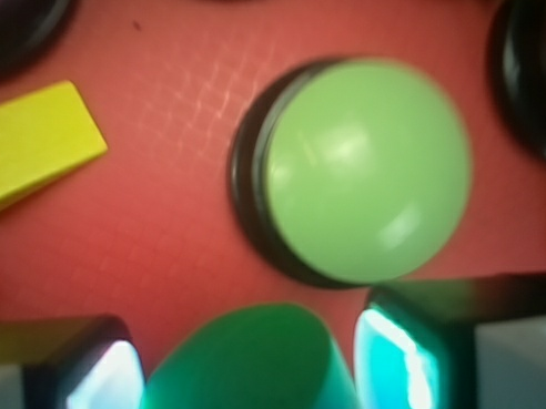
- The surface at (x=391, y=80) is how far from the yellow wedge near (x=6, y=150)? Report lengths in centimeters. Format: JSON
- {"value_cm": 12.9}
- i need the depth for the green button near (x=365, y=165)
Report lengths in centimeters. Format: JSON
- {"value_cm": 11.5}
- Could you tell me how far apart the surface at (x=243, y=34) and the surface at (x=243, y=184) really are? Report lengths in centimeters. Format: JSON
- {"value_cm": 6.1}
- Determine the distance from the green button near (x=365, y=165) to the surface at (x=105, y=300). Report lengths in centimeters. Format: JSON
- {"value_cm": 10.8}
